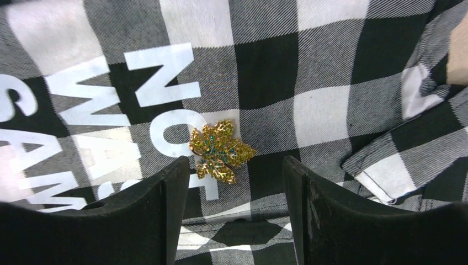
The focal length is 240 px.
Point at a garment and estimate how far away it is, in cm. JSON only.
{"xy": [126, 72], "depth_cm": 13.3}
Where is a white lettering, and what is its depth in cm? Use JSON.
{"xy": [173, 56], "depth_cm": 13.1}
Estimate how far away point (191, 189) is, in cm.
16.9
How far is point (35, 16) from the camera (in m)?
0.117
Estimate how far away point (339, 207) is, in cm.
7.0
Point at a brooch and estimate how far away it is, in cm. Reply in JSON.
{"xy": [221, 150], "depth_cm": 15.4}
